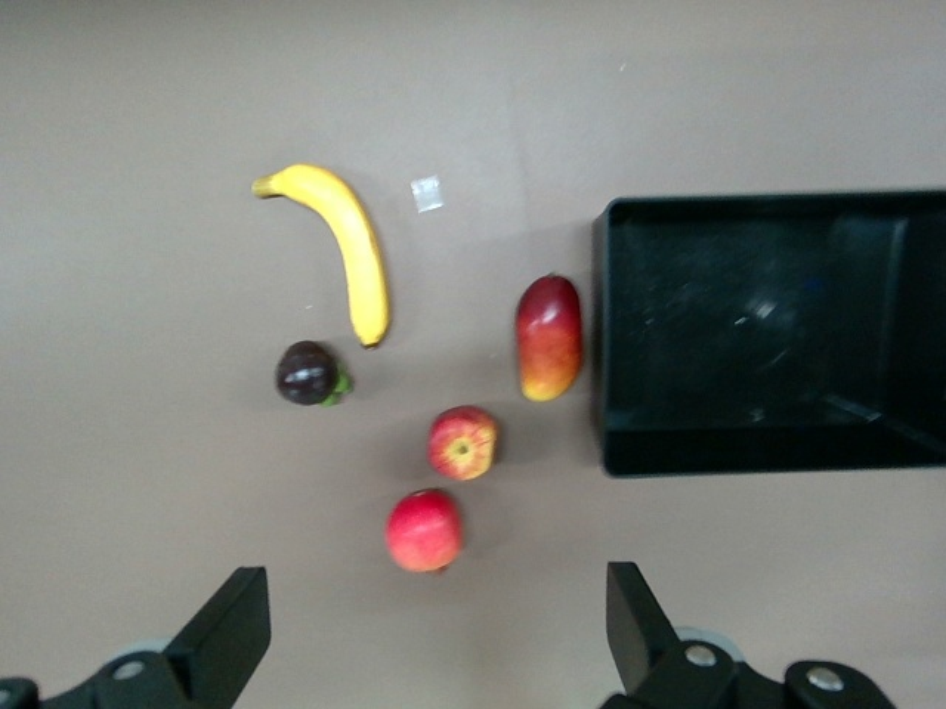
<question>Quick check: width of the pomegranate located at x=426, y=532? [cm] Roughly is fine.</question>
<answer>around 8 cm</answer>
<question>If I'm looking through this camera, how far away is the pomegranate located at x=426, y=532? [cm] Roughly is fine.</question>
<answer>around 56 cm</answer>
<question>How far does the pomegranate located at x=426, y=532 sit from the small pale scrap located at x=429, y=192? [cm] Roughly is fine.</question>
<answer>around 33 cm</answer>
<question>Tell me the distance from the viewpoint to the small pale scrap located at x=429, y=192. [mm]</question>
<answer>around 552 mm</answer>
